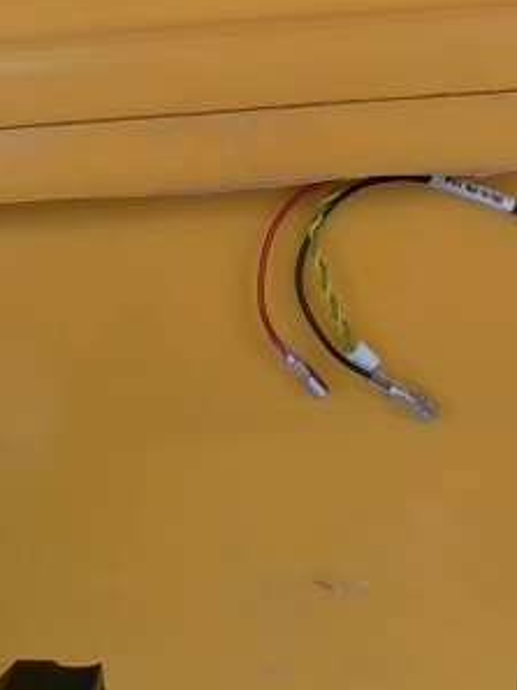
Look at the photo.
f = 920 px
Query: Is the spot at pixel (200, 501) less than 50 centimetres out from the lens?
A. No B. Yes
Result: B.
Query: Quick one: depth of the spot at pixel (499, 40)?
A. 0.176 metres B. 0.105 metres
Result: A.
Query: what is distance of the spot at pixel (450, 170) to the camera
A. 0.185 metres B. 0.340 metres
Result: A.
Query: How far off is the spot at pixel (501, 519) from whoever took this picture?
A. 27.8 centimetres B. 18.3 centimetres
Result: A.
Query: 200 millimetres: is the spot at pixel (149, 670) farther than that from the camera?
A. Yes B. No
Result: A.
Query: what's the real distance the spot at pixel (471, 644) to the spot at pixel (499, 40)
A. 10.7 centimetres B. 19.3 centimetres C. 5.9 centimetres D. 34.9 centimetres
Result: B.
